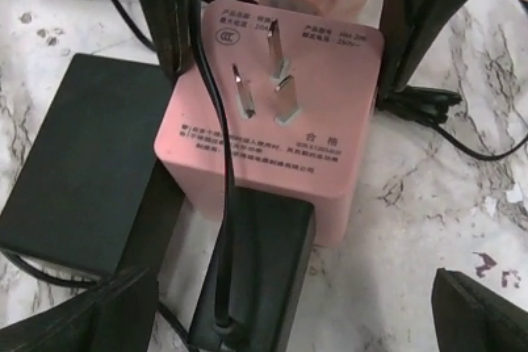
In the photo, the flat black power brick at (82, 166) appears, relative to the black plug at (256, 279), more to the left.
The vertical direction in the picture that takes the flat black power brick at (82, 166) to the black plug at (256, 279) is down.
